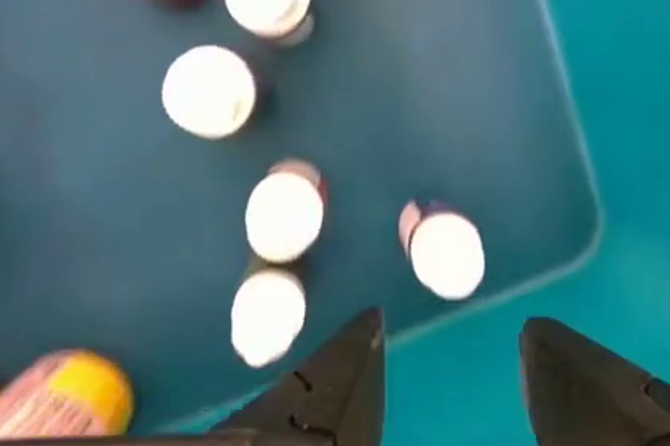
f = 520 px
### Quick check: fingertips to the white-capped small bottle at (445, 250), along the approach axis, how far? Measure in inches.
0.9 in

